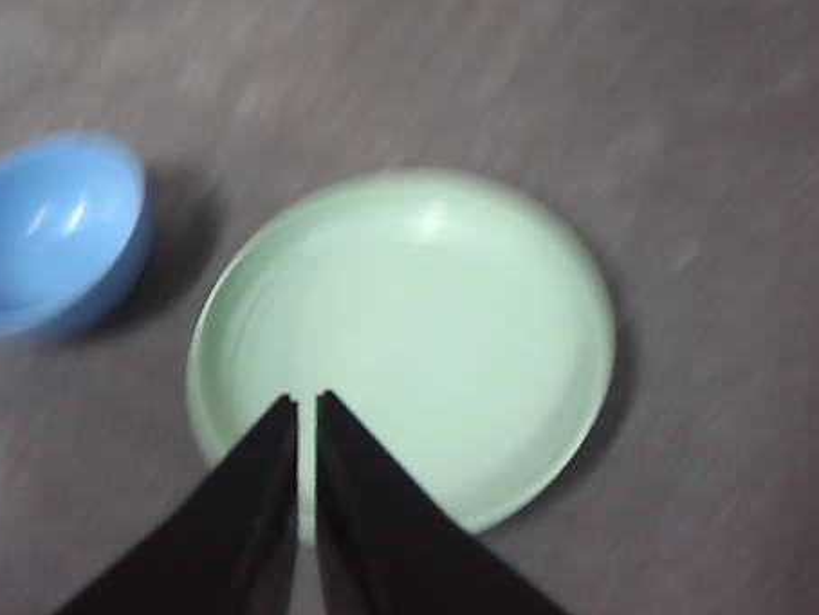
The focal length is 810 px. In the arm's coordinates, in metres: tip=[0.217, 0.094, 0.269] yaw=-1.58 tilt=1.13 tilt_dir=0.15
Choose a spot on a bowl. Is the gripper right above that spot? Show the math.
Bowl: at (36, 238)
Where the gripper would land: below the image
Gap right in the image ≈ -0.247 m
Gap up in the image ≈ 0.277 m
Image right, in the arm's axes = (cos(yaw), sin(yaw)) = (cos(-1.58), sin(-1.58)) = (-0.009, -1.000)
Image up, in the arm's axes = (-sin(yaw), cos(yaw)) = (1.000, -0.009)
Move = gap right × image right + gap up × image up = -0.247 × (-0.009, -1.000) + 0.277 × (1.000, -0.009) = (0.279, 0.245) m
Goal = tip + move = (0.217, 0.094) + (0.279, 0.245) = (0.496, 0.339) m
Length of the move = √(0.279² + 0.245²) = 0.371 m
Lined up (within 0.02 m)? 0.371 ≥ 0.02, so no
